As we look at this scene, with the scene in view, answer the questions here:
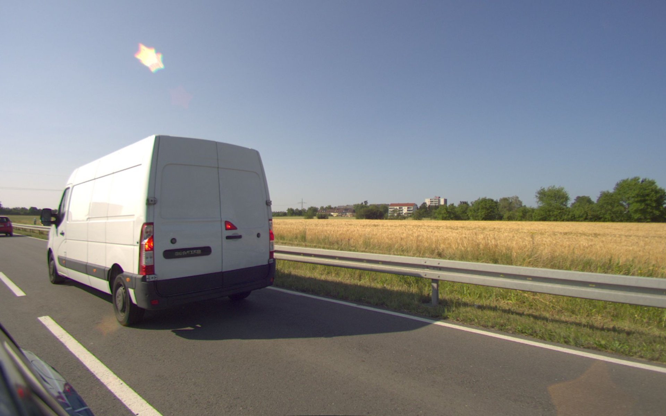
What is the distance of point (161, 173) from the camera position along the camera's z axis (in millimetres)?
3829

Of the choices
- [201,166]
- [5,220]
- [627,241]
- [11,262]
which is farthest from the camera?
[5,220]

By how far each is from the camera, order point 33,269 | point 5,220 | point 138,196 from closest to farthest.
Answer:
1. point 138,196
2. point 33,269
3. point 5,220

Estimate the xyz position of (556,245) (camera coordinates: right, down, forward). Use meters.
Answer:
(8.73, 1.44, 13.19)

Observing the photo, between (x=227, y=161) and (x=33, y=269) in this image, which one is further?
(x=33, y=269)

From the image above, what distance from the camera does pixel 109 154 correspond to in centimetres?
536

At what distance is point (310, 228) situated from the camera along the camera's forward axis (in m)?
3.98

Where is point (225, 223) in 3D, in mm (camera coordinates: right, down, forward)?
(-962, 147, 3257)

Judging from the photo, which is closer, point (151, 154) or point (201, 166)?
point (201, 166)

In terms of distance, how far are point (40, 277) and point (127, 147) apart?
577 cm

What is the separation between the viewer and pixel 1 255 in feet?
44.2

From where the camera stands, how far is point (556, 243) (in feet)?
45.1

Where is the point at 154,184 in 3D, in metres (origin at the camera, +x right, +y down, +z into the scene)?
(-1.96, -0.25, 3.93)

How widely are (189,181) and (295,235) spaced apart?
4.11 ft

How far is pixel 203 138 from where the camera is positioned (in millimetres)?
3230

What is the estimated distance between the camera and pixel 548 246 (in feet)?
42.1

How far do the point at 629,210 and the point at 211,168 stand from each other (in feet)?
327

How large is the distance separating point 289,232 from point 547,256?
35.3 ft

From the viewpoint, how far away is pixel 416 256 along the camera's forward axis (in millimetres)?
5535

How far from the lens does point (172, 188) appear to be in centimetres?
362

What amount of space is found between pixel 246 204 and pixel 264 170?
0.41 metres

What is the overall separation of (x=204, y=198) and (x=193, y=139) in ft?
2.33

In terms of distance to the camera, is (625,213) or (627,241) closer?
(627,241)
